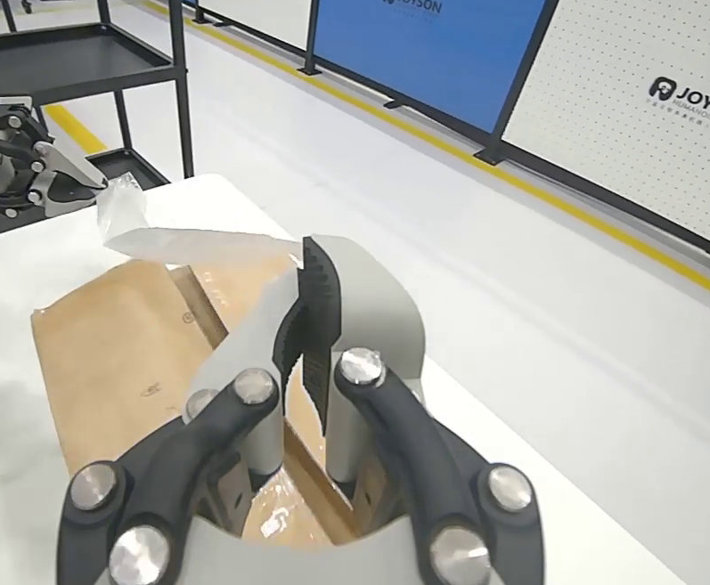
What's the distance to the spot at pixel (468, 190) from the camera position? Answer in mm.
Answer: approx. 2096 mm
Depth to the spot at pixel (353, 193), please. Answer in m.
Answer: approx. 1.878 m
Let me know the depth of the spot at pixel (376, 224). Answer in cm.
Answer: approx. 176.1 cm
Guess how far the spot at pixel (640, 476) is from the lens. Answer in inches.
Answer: approx. 47.7 in
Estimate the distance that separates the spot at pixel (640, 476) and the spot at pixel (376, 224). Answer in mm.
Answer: approx. 1135 mm
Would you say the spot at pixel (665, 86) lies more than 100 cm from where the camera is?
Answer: yes
